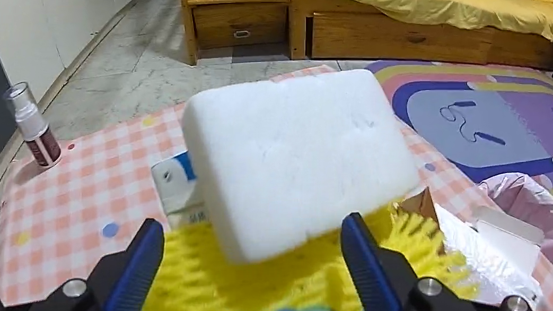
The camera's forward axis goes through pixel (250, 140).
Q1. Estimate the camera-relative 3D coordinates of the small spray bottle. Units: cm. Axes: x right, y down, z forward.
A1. [-22.4, -1.9, 28.2]

